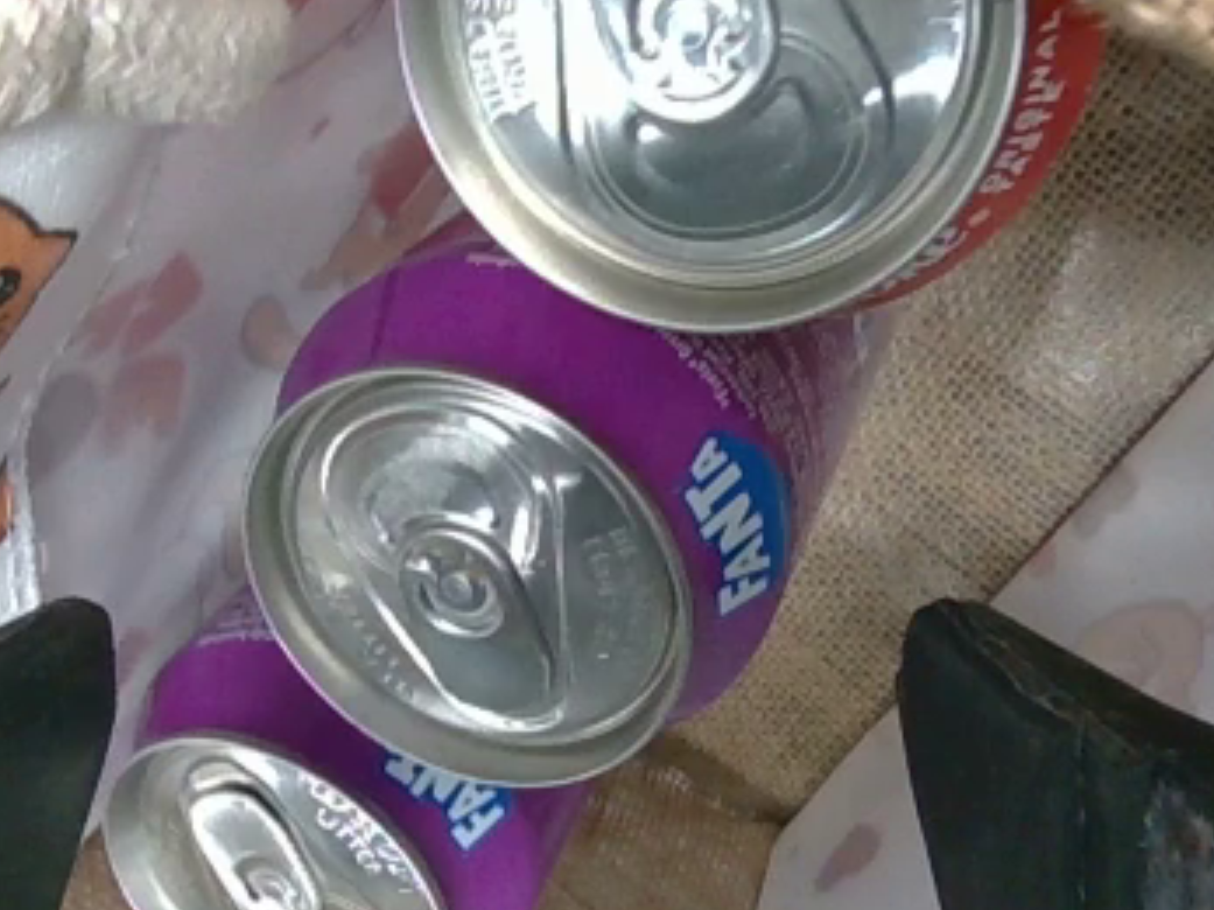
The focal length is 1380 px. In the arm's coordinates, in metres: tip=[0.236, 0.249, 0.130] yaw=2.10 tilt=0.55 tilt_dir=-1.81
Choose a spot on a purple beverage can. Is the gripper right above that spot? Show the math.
Purple beverage can: at (313, 869)
Where the gripper would land: (513, 620)
Error right in the image ≈ -0.030 m
Error up in the image ≈ -0.050 m
Image right, in the arm's axes = (cos(yaw), sin(yaw)) = (cos(2.10), sin(2.10)) = (-0.505, 0.863)
Image up, in the arm's axes = (-sin(yaw), cos(yaw)) = (-0.863, -0.505)
Move = error right · image right + error up · image up = -0.030 · (-0.505, 0.863) + (-0.050) · (-0.863, -0.505) = (0.058, -0.001) m
Target = tip + move = (0.236, 0.249) + (0.058, -0.001) = (0.294, 0.248) m
Length of the move = √(0.058² + (-0.001)²) = 0.058 m
Lined up (within 0.02 m)? 0.058 ≥ 0.02, so no
